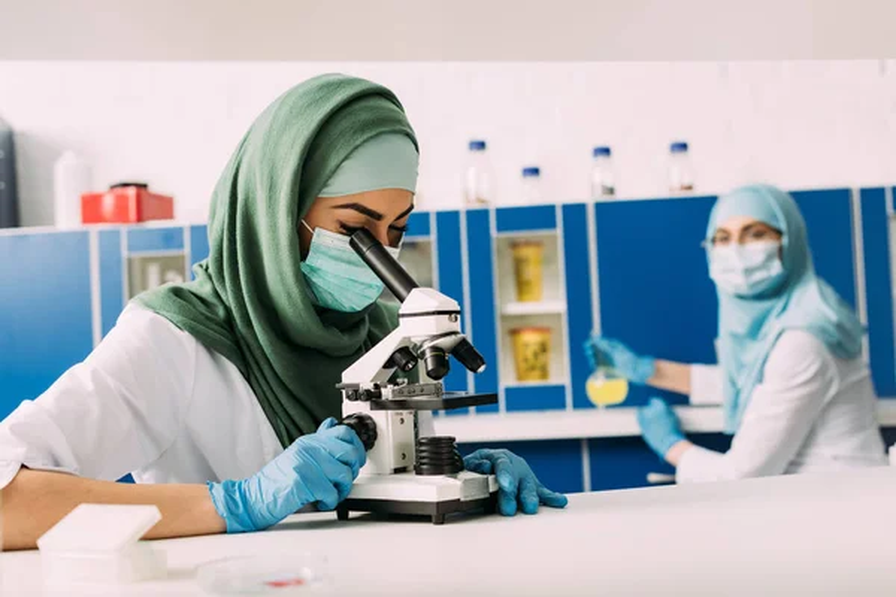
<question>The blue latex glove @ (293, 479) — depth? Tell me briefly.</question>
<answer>About 1.50 meters.</answer>
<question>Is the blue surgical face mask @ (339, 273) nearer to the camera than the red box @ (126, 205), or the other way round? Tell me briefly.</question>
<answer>Looks like the blue surgical face mask.</answer>
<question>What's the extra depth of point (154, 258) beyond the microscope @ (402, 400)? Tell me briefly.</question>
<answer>Roughly 2.05 meters farther from the camera.</answer>
